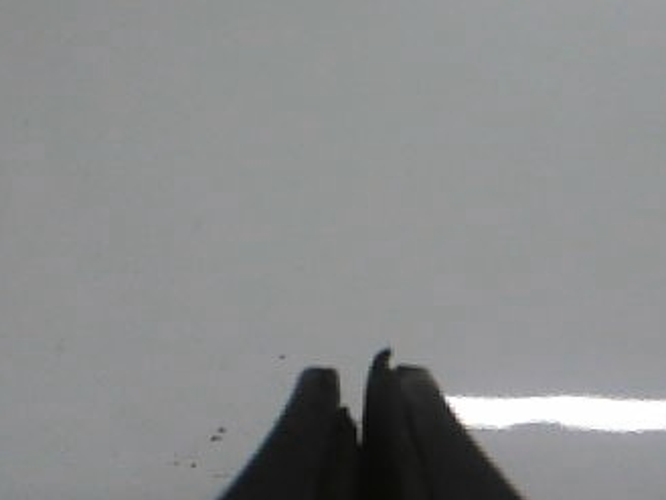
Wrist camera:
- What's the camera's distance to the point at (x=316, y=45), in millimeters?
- That's 459 millimeters.
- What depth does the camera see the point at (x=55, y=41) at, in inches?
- 18 inches, roughly.
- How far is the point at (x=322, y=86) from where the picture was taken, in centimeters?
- Roughly 46 centimeters.
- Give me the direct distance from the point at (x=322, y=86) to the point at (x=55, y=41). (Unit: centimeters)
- I'd say 12 centimeters.
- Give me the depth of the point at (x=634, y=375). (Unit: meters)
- 0.43 meters.
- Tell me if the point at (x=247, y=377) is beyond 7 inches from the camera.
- yep
